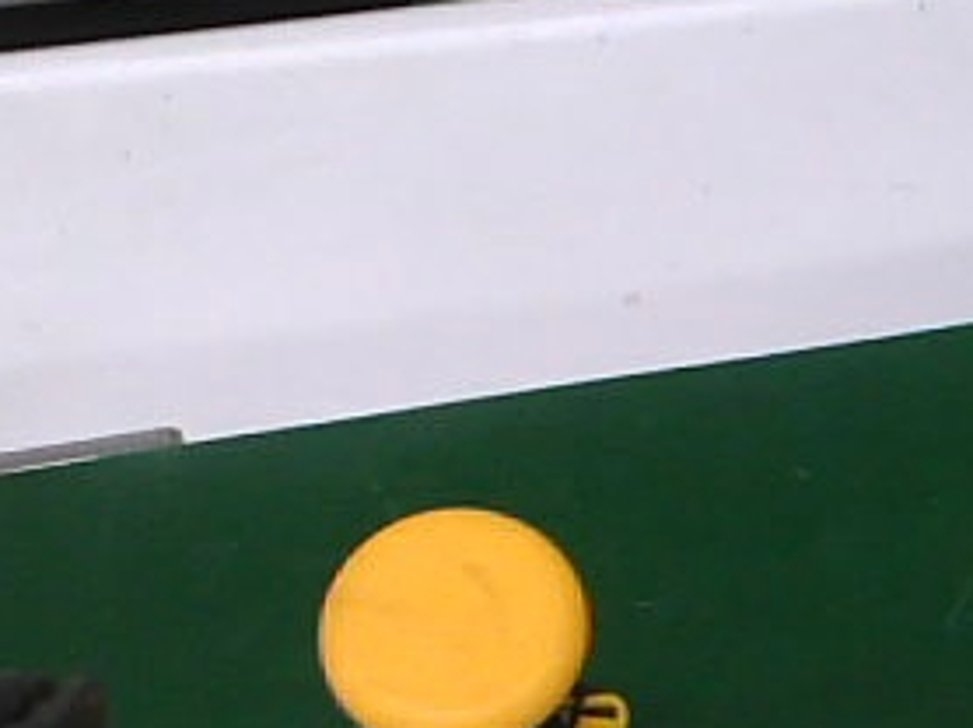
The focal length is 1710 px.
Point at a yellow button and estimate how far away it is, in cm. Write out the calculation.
Pixel: (456, 624)
Endpoints: (361, 725), (546, 539)
Size in the image = √((546 - 361)² + (725 - 539)²) = 262 px
True size ≈ 3.8 cm
Depth = focal length × true size / size in the image = 1710 × 3.8 / 262 = 24.8 cm
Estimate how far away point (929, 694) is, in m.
0.314
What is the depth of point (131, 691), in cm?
31.6
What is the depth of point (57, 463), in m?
0.341
